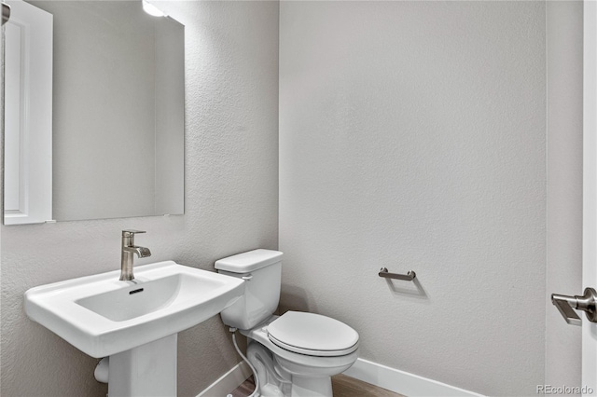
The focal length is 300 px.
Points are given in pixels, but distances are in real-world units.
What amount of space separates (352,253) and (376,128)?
749 millimetres

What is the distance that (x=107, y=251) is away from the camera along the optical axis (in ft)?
3.65

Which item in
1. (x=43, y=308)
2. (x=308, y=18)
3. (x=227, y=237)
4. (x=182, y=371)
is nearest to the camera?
(x=43, y=308)

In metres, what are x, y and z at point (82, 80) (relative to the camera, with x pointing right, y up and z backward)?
(-0.77, 0.42, -1.06)

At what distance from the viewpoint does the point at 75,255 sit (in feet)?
3.35

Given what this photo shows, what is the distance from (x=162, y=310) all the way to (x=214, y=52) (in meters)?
1.28

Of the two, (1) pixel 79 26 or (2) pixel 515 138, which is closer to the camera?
(1) pixel 79 26

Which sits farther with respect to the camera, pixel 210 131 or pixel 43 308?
pixel 210 131

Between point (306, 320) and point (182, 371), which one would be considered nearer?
point (182, 371)

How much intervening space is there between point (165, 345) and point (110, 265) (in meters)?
0.38

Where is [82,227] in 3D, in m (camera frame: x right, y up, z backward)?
(-0.76, -0.10, -1.05)

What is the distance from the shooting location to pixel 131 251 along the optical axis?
106 cm

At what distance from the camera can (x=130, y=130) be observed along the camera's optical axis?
1215 mm

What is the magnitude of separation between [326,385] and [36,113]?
5.25 feet

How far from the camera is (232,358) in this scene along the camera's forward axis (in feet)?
5.47

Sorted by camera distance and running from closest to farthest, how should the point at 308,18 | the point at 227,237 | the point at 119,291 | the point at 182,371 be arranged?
1. the point at 119,291
2. the point at 182,371
3. the point at 227,237
4. the point at 308,18

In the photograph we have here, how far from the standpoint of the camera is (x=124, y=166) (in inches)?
47.0

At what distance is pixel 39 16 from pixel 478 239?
1.95 meters

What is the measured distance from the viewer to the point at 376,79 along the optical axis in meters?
1.71

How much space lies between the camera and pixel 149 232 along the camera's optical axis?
4.12 feet

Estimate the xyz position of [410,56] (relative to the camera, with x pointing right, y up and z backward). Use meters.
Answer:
(0.61, 0.77, -1.61)

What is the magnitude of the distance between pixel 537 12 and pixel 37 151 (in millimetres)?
2055

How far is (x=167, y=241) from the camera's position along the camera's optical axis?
1.32 m
